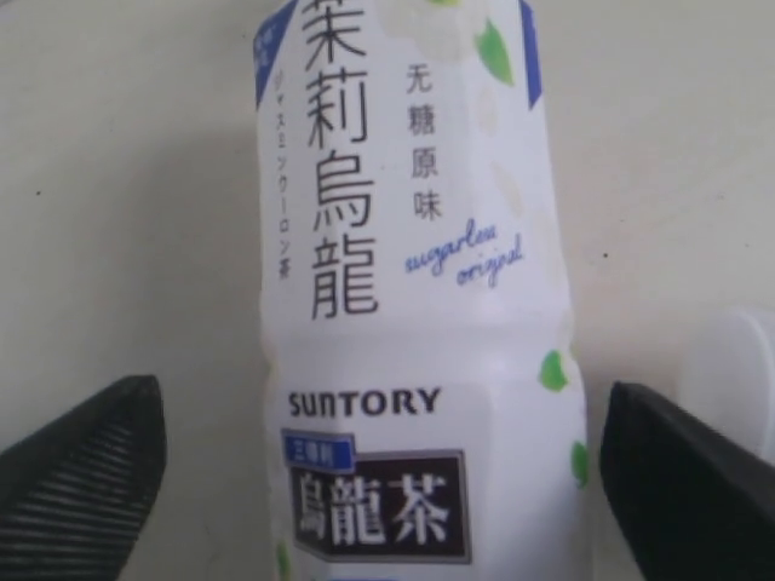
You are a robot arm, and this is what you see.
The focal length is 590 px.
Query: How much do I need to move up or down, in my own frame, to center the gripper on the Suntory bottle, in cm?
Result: Around 3.2 cm up, I think.
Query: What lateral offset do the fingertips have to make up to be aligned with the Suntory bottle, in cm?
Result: Around 0.3 cm right.
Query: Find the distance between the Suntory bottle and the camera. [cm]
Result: It's about 9.7 cm away.
